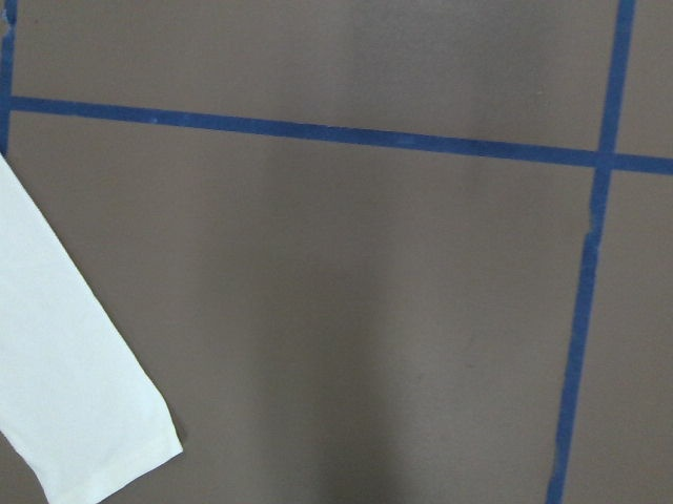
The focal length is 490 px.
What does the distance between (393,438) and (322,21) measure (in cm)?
27.6

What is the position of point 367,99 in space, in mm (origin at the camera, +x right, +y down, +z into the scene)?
(19, -97, 310)

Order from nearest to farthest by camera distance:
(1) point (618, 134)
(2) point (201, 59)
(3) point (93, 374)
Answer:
(1) point (618, 134) → (2) point (201, 59) → (3) point (93, 374)

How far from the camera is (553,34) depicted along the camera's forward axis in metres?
0.296

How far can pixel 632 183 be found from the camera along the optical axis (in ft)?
0.971

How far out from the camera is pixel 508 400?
1.027ft

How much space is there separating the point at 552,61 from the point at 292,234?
0.194 meters

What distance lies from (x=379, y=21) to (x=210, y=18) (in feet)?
0.362

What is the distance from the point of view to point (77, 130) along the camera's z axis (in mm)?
334

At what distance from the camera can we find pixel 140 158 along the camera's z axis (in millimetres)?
330

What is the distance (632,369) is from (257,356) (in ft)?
0.789

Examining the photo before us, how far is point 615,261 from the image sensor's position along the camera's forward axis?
300 mm

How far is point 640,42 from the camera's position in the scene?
0.290m

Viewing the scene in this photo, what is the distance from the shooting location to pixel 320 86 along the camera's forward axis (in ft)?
1.028

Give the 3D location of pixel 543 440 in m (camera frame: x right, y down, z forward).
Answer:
(0.132, 0.123, 0.312)

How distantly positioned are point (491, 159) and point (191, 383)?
250 mm

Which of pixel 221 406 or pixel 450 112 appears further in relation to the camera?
pixel 221 406

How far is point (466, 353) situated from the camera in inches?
12.37

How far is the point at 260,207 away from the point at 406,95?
0.119 m

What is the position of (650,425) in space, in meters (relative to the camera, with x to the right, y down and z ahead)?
(0.197, 0.111, 0.305)

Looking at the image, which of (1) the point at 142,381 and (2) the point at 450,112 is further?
(1) the point at 142,381

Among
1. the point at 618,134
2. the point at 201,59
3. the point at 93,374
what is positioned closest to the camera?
the point at 618,134

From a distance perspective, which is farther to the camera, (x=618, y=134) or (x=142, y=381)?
(x=142, y=381)
